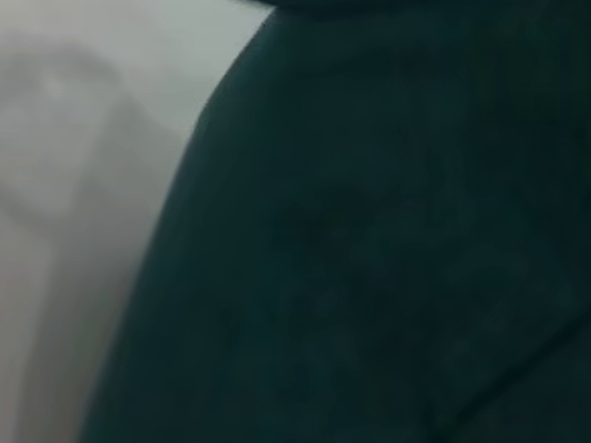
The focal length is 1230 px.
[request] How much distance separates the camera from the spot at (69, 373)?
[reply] 351 millimeters
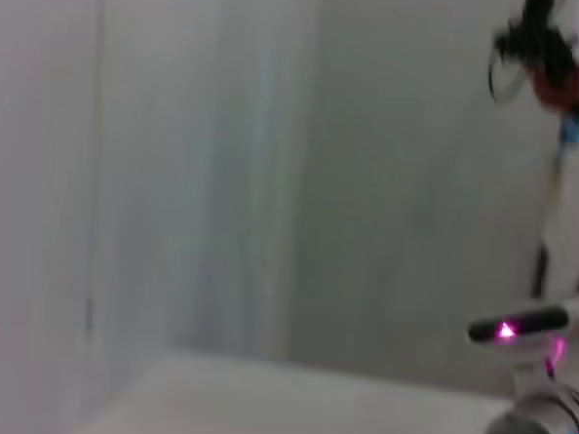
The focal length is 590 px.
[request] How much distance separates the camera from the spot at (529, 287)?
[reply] 1632 millimeters
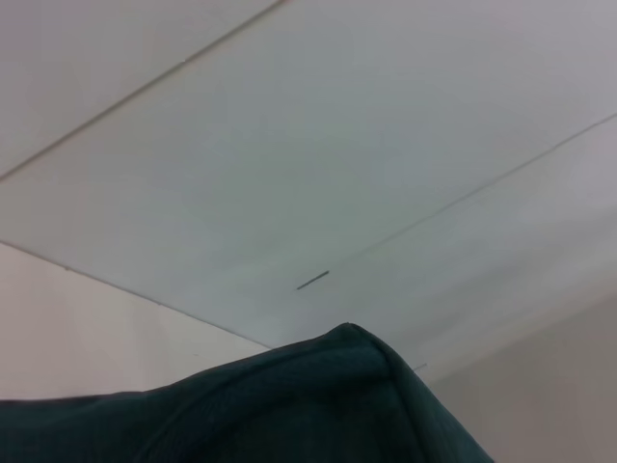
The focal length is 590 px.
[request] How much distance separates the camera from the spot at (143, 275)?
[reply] 519 millimeters
